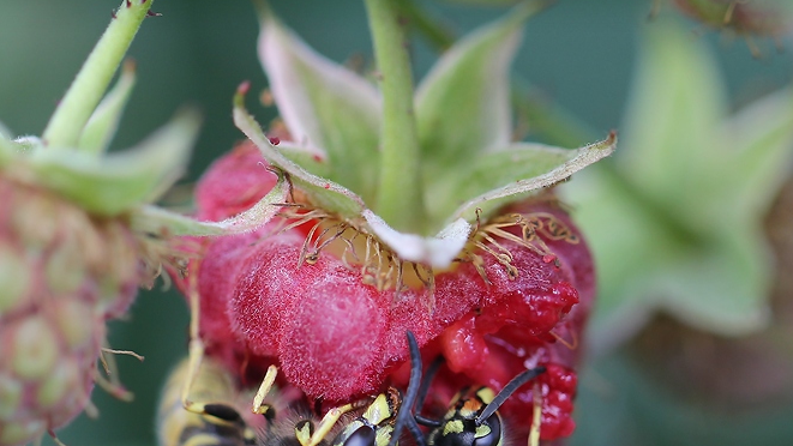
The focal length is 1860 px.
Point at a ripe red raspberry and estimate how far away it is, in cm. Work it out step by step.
Position in the image: (379, 297)
Edge pixels: (198, 273), (582, 325)
Apparent span = √((582 - 198)² + (325 - 273)²) = 388 px
Physical span ≈ 2.0 cm
Depth = focal length · physical span / apparent span = 1860 · 2.0 / 388 = 9.6 cm
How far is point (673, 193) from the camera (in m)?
0.14
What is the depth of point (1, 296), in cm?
8.2
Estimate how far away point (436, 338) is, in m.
0.10
